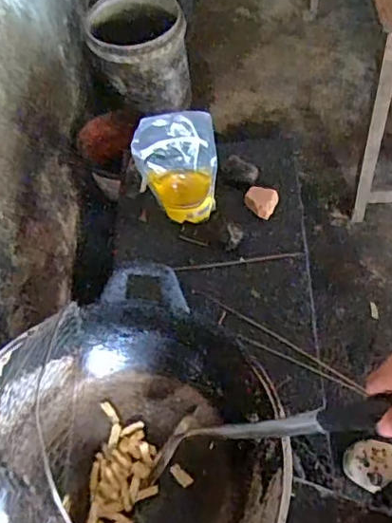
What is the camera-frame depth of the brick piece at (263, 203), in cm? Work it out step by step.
Edge pixels: (244, 200), (279, 200)
Physical size across the view ~ 7.3 cm
Apparent size = 279 - 244 = 35 px
Focal length ~ 560 px
Distance = focal length * physical size / apparent size = 560 * 7.3 / 35 = 116.8 cm
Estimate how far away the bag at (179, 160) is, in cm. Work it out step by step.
Edge pixels: (178, 111), (178, 223)
Physical size across the view ~ 21.7 cm
Apparent size = 223 - 111 = 112 px
Distance = focal length * physical size / apparent size = 560 * 21.7 / 112 = 108.5 cm
